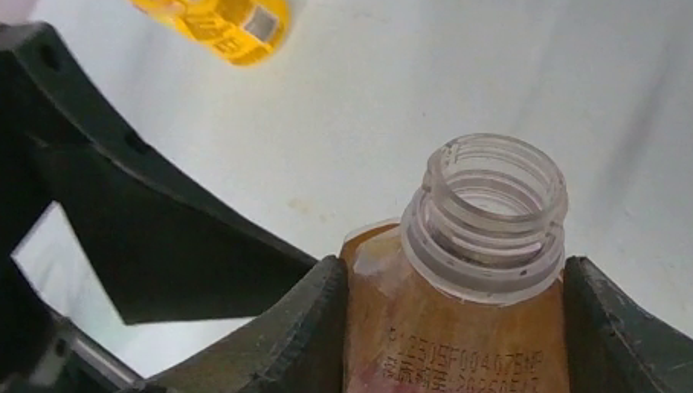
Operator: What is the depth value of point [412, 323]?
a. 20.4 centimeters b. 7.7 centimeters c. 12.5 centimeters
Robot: c.
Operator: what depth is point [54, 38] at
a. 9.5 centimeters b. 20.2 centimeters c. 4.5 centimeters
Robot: b.
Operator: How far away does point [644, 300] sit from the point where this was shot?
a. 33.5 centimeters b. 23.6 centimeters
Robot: a.
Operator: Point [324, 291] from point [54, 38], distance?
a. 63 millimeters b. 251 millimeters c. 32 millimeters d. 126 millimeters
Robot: d.
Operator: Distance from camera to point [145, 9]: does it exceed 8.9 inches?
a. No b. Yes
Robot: b.
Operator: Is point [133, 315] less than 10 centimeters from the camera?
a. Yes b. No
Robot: b.
